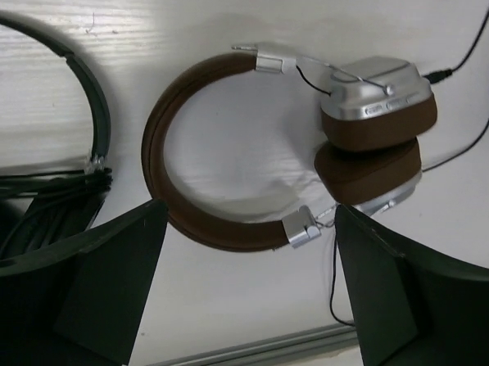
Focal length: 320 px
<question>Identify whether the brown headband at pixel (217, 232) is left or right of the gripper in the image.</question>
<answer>Left, I think.</answer>
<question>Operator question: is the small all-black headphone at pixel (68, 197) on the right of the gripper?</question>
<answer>No.</answer>
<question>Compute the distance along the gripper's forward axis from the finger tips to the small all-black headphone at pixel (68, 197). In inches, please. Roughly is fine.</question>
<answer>1 in in the pointing direction.</answer>
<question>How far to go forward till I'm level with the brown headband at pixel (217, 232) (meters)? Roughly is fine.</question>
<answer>0.04 m along the approach axis.</answer>
